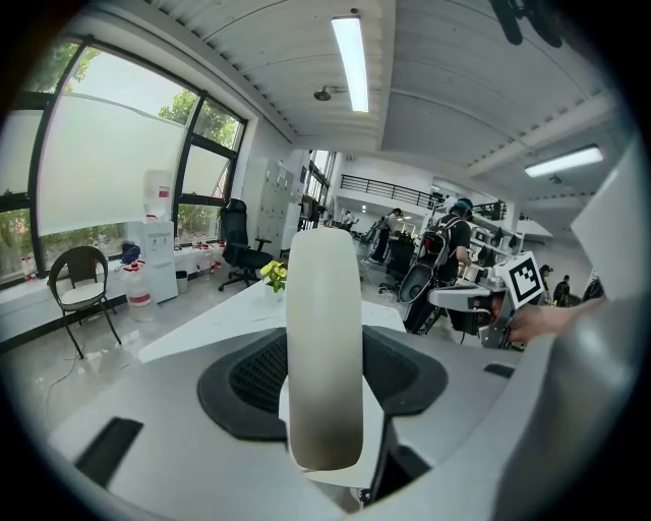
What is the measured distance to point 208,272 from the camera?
1.855 m

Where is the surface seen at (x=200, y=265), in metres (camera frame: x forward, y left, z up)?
(1.746, 1.662, -0.116)

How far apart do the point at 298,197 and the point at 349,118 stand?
102.05 inches

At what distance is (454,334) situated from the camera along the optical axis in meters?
1.758

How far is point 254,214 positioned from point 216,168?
1.011 meters

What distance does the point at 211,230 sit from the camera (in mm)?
2244

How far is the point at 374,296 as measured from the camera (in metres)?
2.605

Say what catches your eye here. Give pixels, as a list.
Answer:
- handset [323,335]

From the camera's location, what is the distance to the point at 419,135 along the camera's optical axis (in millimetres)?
1954

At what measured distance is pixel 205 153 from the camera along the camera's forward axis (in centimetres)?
164.9

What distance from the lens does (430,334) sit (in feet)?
5.685

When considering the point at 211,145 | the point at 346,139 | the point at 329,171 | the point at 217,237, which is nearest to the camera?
the point at 211,145

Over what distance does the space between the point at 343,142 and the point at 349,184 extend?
2.110 meters

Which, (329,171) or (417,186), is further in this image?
(329,171)

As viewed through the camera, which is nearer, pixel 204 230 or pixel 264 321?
pixel 264 321

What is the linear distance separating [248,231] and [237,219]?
1.437ft

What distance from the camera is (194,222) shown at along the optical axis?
190.3 centimetres

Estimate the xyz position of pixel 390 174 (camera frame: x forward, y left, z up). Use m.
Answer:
(4.355, -2.118, 2.635)
